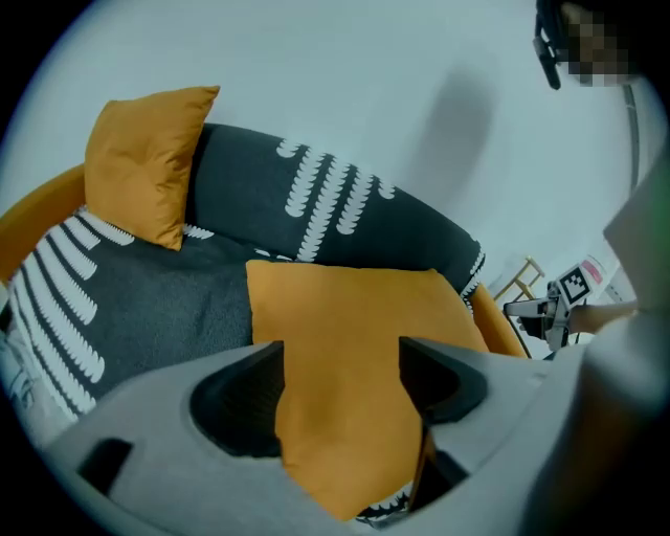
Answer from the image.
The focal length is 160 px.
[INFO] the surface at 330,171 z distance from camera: 13.1 inches
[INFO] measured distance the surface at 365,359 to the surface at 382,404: 2.3 inches
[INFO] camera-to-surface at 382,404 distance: 5.6 inches
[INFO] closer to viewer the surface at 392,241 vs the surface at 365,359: The surface at 365,359
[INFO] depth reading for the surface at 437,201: 16.7 inches
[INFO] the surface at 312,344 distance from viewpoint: 6.8 inches
